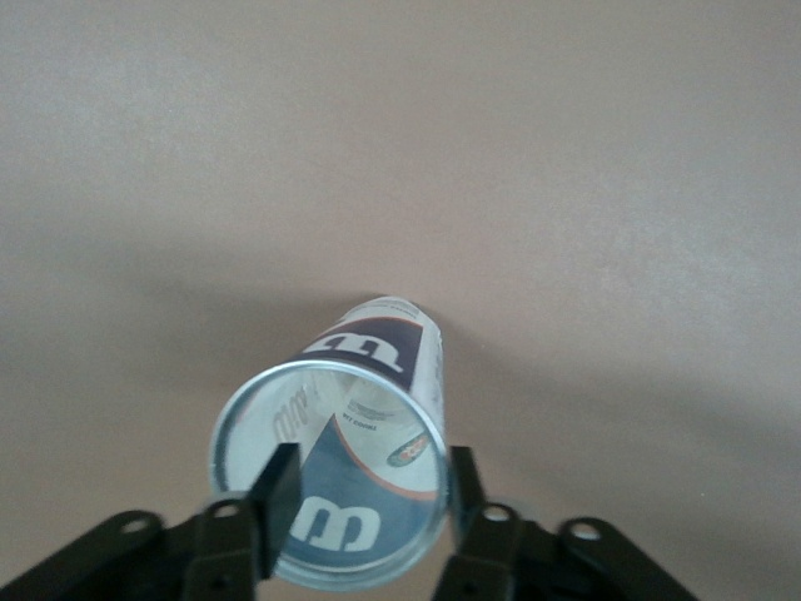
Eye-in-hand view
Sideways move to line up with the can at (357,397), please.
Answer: 12mm to the left
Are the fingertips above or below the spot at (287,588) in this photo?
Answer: above
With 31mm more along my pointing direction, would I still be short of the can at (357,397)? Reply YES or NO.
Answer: YES
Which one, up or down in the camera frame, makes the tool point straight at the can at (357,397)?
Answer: up
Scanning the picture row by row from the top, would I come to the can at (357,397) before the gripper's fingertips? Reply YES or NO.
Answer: YES
